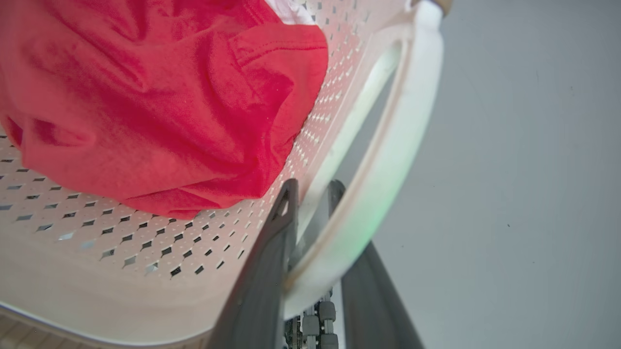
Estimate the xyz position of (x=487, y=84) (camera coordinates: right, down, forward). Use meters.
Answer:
(0.299, -0.146, 0.391)

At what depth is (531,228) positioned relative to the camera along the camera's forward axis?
0.379m

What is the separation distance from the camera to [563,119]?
405mm

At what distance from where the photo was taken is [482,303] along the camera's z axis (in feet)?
1.263

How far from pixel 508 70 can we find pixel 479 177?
0.194m

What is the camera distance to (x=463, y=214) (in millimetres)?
369

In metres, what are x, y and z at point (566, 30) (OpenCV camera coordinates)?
(0.442, -0.240, 0.379)

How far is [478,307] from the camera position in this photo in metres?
0.386

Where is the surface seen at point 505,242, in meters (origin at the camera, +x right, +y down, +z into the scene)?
(0.320, 0.116, 0.377)

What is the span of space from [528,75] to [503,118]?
0.084m

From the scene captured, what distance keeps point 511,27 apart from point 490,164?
230mm

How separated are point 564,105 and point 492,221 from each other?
10.07 inches

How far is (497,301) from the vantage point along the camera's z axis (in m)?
0.384

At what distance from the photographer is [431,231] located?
36.8 cm

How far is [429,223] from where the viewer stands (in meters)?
0.368

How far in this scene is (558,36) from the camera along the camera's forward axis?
1.248 feet

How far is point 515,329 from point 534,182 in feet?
0.783

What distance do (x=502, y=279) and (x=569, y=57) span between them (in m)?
0.400
